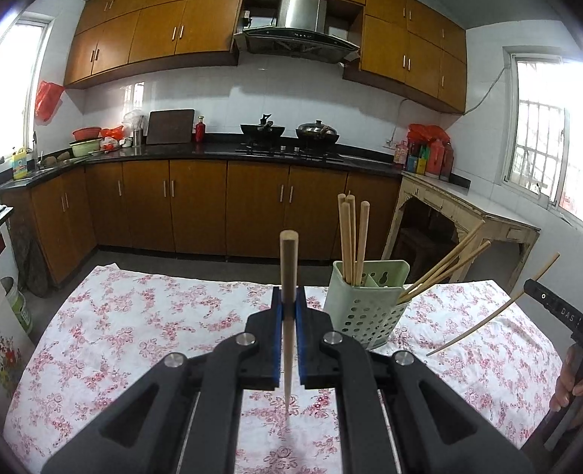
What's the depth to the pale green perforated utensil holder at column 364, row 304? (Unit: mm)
286
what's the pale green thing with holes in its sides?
It's a utensil holder with wooden sticks in it.
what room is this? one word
kitchen
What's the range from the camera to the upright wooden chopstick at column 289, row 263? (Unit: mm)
96
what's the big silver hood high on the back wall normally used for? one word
ventilation
